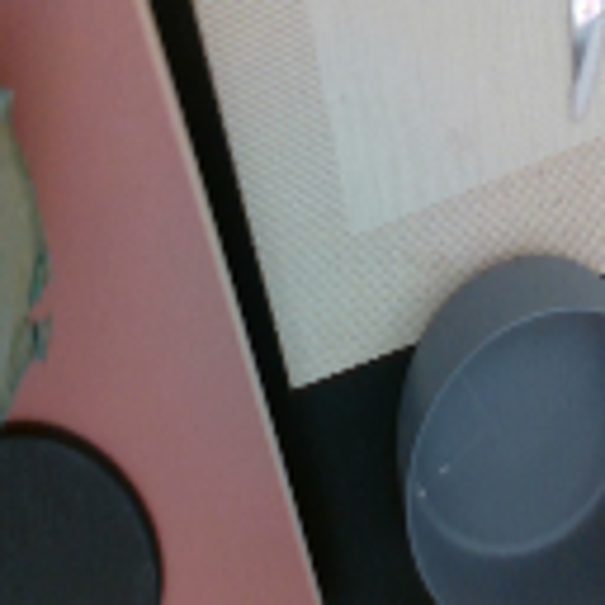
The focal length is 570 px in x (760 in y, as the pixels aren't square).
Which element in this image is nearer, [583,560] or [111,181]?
[111,181]

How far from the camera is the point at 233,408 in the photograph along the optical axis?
0.714 feet

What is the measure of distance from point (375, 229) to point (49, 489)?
0.481 ft

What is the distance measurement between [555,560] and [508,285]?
0.114 m

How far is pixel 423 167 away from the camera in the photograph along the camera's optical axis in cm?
22.4

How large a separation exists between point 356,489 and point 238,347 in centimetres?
8.8

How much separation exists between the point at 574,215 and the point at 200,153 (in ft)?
0.487

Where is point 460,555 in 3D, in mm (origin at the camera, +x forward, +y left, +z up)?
(270, -74, -86)

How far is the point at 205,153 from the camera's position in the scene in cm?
22.3

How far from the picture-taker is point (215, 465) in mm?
224

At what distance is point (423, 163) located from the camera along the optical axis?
0.224 meters

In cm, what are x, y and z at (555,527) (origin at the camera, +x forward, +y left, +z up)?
(27.0, -11.8, -7.6)

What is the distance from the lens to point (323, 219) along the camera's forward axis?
0.753 feet

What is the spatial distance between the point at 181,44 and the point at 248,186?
0.045m

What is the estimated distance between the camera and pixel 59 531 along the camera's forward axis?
0.227 m

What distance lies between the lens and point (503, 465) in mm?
261

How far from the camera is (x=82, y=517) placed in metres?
0.224

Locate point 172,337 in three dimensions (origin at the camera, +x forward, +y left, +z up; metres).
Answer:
(0.209, 0.047, -0.008)
